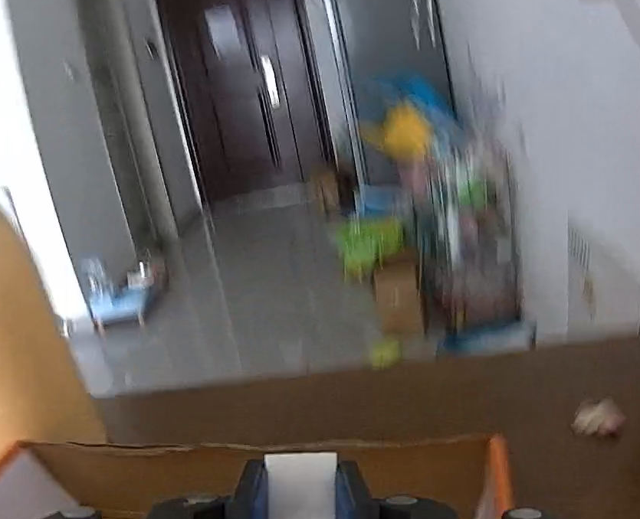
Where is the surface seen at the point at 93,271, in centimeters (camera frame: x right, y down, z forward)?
(-118.2, 4.0, 283.5)

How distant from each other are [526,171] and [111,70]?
9.758 feet

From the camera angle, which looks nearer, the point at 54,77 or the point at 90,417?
the point at 90,417

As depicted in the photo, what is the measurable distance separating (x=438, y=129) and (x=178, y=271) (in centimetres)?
189.8

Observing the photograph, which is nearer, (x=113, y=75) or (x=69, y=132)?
(x=69, y=132)

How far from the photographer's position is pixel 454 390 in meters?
0.45

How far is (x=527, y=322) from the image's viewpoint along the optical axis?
1.81 metres

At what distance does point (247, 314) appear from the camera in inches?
104.23

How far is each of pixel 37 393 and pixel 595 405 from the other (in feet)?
1.38

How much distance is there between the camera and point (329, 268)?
300.0cm

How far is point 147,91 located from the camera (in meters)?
3.96

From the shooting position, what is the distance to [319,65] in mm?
4271

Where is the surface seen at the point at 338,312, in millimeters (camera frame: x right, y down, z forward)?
(80, 231, 2477)

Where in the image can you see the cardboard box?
(300, 454)

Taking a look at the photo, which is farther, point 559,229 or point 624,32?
point 559,229

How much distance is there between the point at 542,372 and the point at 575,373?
0.095 feet

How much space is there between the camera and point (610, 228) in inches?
41.85

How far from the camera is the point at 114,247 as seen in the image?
3173 millimetres
